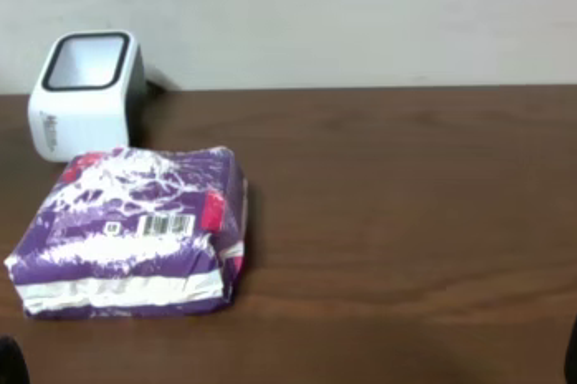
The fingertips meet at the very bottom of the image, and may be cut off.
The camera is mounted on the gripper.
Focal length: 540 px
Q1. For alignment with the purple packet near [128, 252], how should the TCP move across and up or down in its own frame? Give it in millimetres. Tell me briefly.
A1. Move the gripper 88 millimetres left and 91 millimetres down.

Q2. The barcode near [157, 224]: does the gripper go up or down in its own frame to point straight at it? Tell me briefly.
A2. Move the gripper down.

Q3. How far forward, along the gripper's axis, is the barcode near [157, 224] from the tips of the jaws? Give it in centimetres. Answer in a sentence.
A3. Along the tool axis, the barcode near [157, 224] sits beyond the tool tip by 20.0 centimetres.

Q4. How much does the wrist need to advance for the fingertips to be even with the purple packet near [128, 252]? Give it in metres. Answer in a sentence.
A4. Projected onto the approach axis, the distance from the fingertips to the purple packet near [128, 252] comes to 0.183 metres.

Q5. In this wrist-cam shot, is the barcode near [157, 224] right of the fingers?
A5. no

